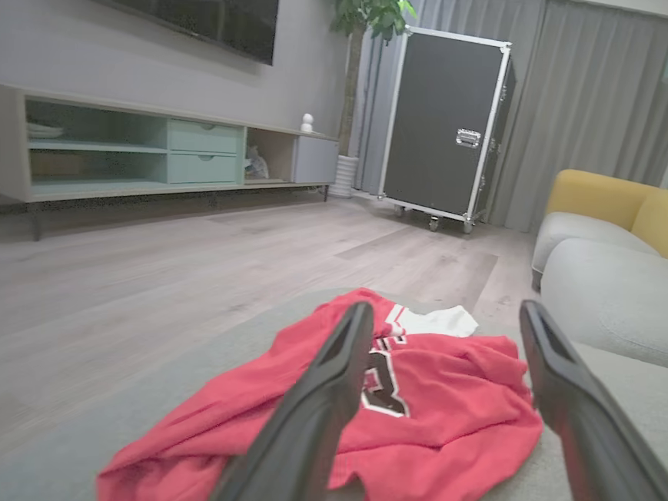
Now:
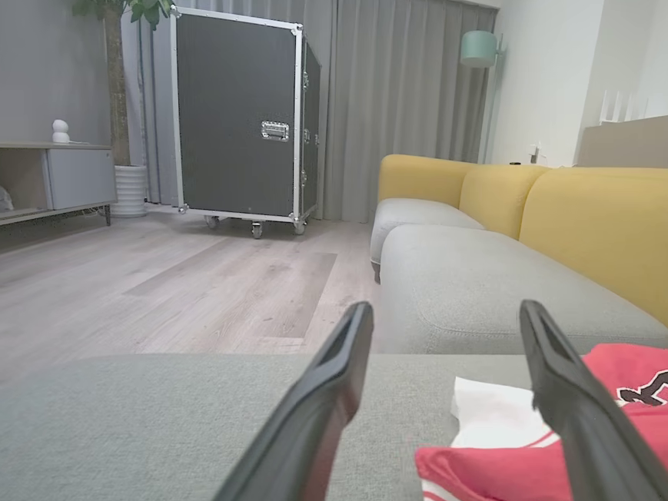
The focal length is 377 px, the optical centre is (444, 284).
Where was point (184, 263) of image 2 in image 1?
[377, 240]
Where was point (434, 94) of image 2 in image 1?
[625, 112]
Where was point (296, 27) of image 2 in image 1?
[505, 45]
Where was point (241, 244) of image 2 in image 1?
[420, 234]
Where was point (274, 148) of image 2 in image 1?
[463, 153]
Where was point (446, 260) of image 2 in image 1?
[625, 278]
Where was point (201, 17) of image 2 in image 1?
[427, 35]
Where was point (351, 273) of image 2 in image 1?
[510, 276]
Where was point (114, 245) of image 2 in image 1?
[328, 217]
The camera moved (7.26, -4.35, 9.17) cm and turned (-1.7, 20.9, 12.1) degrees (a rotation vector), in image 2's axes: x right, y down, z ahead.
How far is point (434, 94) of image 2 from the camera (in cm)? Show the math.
Same point in image 1: (625, 112)
Lens distortion: small
Without the rotation = (625, 112) rotated by (1.7, -20.9, -12.1) degrees = (440, 95)
Disparity in x = 440 - 434 = 6 px, too small to triangulate
Estimated depth ≈ 342.4 cm
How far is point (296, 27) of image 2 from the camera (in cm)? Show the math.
Same point in image 1: (505, 45)
Lens distortion: too large to triangulate
Estimated depth ≈ 213.5 cm
